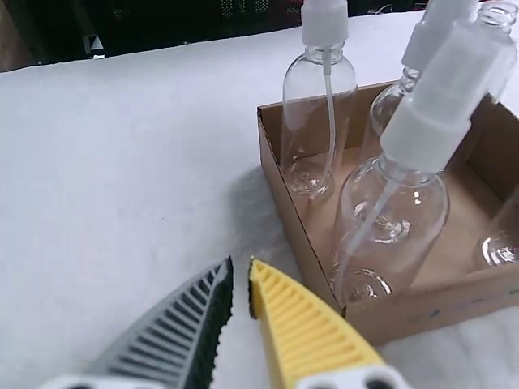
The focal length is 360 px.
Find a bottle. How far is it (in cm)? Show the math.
Position in the image: (319, 85)
Edges: (283, 90), (351, 104)
Apparent span = √((351 - 283)² + (104 - 90)²) = 69 px
True span ≈ 4.2 cm
Depth = focal length × true span / apparent span = 360 × 4.2 / 69 = 21.9 cm
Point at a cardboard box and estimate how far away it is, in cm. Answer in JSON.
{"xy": [449, 293], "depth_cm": 17.5}
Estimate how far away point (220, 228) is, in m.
0.27
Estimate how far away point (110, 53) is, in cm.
66.1
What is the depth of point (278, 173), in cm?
23.9
